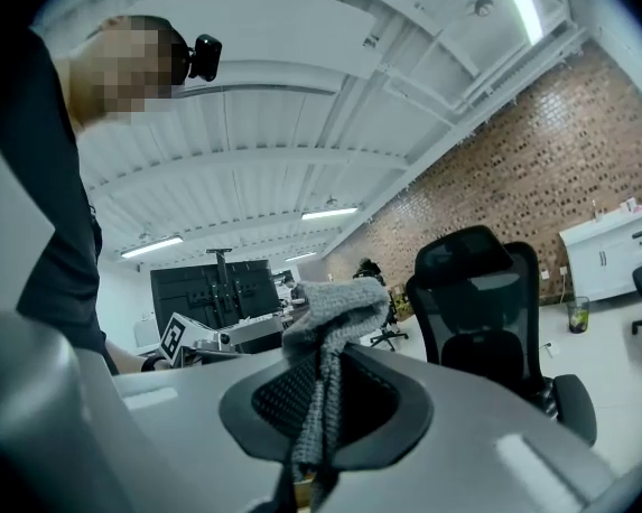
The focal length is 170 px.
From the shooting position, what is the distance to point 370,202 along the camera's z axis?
3824 millimetres

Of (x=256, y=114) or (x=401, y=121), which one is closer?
(x=256, y=114)

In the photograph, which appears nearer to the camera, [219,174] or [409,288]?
[409,288]

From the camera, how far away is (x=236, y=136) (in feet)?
5.024

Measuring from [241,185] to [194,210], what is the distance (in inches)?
37.12

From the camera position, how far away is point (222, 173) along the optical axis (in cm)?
195.4

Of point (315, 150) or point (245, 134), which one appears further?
point (315, 150)

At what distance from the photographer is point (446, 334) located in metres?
0.531

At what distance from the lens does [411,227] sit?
2935mm

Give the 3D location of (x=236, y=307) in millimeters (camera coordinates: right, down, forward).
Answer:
(-794, 475, 1482)

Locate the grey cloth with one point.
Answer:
[334,301]

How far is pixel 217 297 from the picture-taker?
1350 mm

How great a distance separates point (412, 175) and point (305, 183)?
1.935m

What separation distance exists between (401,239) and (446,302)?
295.5cm

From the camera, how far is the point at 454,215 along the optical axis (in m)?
2.136

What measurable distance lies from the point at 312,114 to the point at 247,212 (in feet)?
6.972

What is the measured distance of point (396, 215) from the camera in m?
3.241

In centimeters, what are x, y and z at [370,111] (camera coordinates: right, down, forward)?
(56.6, -175.9, 163.1)
